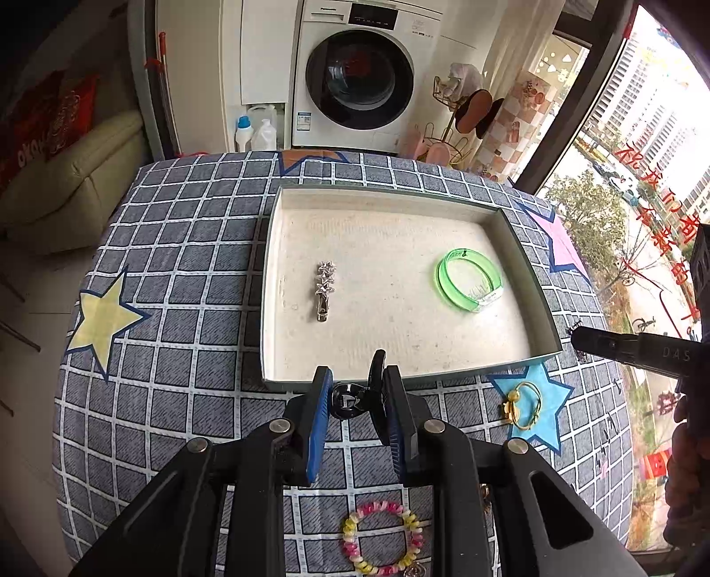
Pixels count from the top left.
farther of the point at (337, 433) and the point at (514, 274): point at (514, 274)
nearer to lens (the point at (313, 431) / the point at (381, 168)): point at (313, 431)
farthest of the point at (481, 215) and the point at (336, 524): point at (481, 215)
